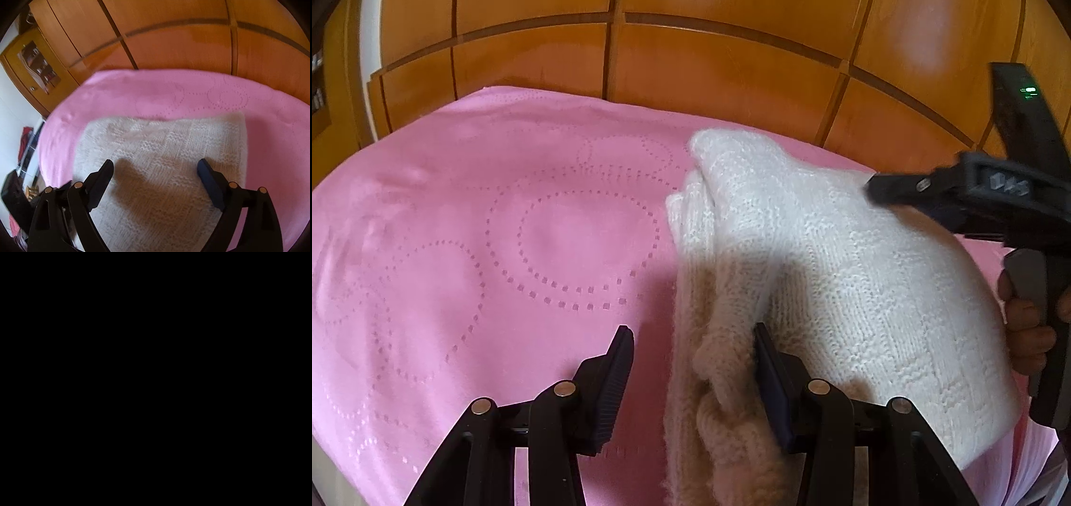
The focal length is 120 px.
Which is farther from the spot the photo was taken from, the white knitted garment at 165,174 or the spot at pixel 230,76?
spot at pixel 230,76
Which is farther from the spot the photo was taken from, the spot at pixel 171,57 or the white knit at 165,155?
spot at pixel 171,57
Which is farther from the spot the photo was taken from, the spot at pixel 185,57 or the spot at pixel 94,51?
spot at pixel 94,51
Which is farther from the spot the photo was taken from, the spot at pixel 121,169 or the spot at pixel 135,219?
spot at pixel 121,169
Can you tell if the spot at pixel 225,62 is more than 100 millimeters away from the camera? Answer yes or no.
yes
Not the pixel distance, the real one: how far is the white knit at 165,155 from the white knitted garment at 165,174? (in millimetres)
24
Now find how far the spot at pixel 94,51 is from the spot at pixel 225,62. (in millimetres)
560
